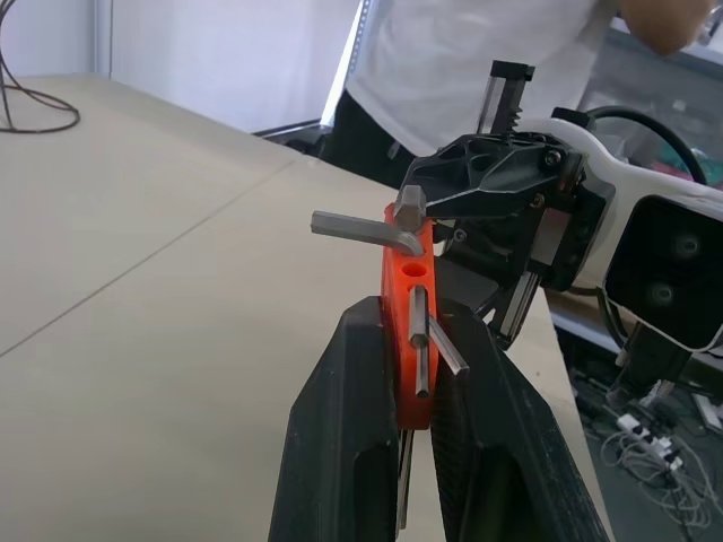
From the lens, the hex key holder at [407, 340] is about 2.9 inches away.
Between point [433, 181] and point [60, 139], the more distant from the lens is point [60, 139].
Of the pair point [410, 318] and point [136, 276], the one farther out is point [136, 276].
